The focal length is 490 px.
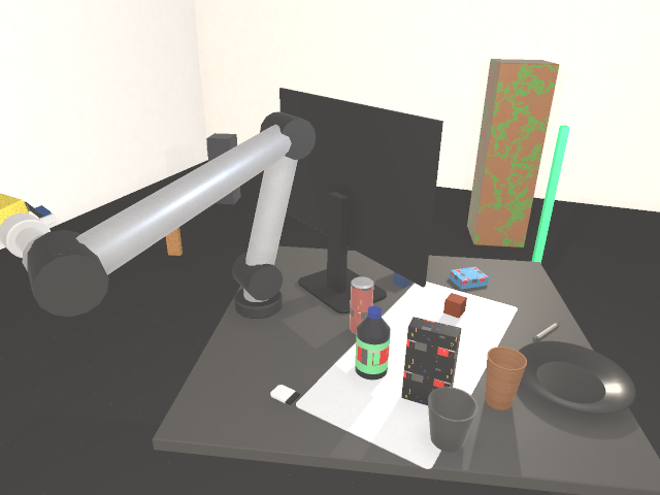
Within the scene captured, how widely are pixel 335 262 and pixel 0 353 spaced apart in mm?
1652

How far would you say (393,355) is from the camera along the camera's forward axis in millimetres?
1111

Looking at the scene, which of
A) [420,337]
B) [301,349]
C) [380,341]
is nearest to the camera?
[420,337]

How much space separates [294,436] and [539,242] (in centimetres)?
195.9

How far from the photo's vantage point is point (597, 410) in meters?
0.935

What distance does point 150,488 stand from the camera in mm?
1497

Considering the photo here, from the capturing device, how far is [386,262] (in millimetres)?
1189

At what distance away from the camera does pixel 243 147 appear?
3.306 ft

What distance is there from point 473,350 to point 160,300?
180.2cm

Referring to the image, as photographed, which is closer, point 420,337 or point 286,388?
point 420,337

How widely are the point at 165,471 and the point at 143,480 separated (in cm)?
6.5

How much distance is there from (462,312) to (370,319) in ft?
1.218

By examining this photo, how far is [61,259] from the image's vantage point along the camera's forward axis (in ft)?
2.161

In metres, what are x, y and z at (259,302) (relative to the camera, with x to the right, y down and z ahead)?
(-0.178, 0.139, 1.246)

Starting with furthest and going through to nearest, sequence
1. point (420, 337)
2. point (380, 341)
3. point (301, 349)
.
1. point (301, 349)
2. point (380, 341)
3. point (420, 337)

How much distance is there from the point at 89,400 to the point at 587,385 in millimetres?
1666

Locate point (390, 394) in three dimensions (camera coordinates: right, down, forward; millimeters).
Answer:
(121, 296, 995)

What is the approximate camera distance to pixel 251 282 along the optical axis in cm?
119.0

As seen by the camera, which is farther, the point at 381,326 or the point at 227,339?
the point at 227,339

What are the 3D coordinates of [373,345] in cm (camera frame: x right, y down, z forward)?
(8.8, 19.9, 99.8)

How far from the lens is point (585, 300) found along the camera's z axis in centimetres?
254.9

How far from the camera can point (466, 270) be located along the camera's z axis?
143.6 cm

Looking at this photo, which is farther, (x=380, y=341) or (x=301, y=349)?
(x=301, y=349)
